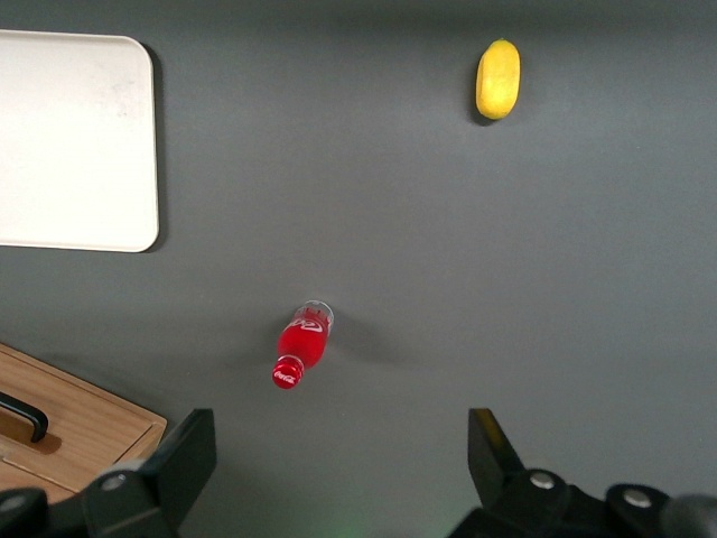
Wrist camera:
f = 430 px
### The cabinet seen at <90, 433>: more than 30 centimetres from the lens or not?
Yes.

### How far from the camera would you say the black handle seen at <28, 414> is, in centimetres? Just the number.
49.9

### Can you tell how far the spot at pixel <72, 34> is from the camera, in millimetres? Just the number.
541

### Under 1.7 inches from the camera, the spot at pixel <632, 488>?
No.

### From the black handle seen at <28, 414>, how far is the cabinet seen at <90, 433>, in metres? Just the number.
0.081

